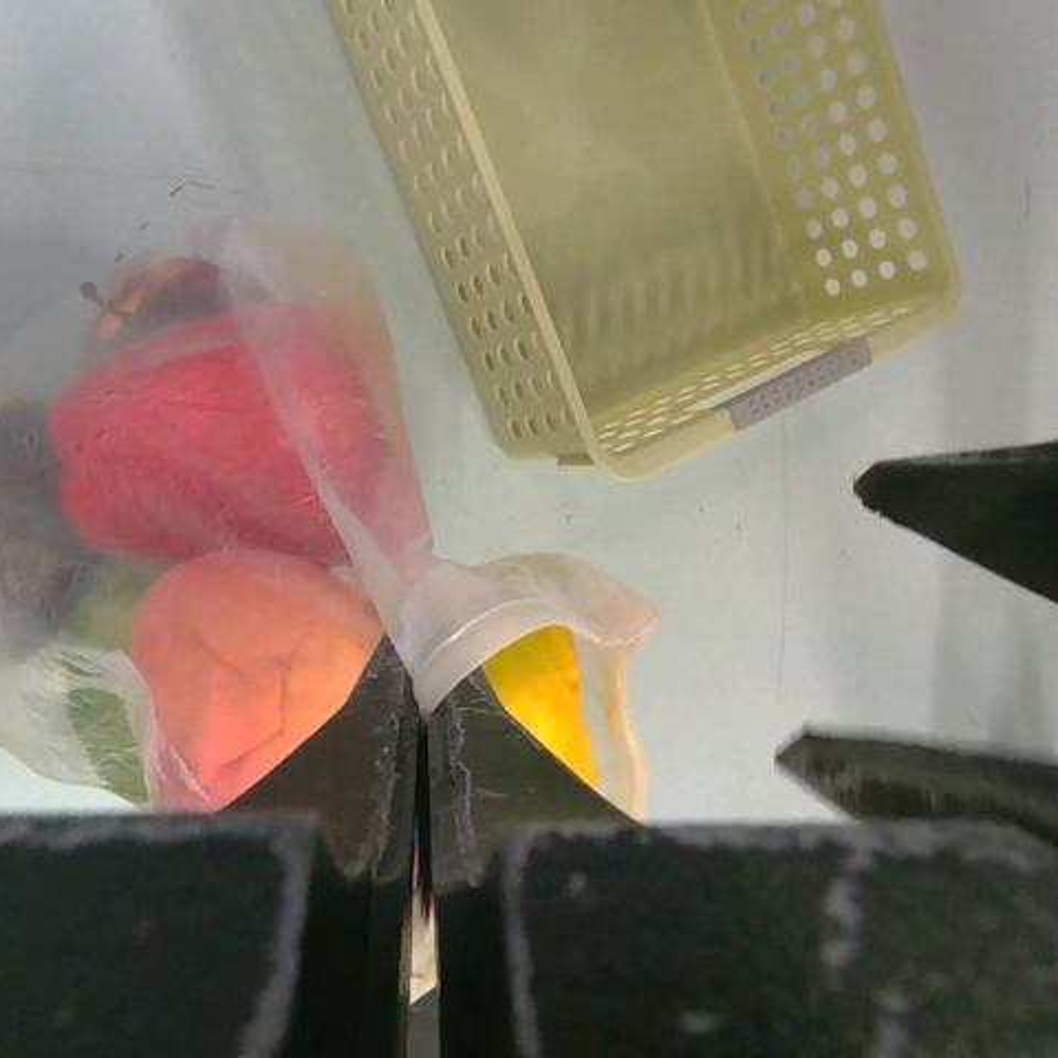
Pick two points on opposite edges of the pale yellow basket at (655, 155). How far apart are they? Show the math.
Real span ≈ 22.0 cm
Edge pixels: (428, 260), (898, 79)
Apparent span = √((898 - 428)² + (260 - 79)²) = 504 px
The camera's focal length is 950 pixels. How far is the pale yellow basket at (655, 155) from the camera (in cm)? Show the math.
Depth = focal length × real span / apparent span = 950 × 22.0 / 504 = 41.5 cm
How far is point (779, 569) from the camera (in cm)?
48.6
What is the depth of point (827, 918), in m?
0.03
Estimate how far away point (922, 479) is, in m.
0.24
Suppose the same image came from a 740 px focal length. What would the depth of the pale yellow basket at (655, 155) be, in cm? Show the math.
Depth = focal length × real span / apparent span = 740 × 22.0 / 504 = 32.3 cm
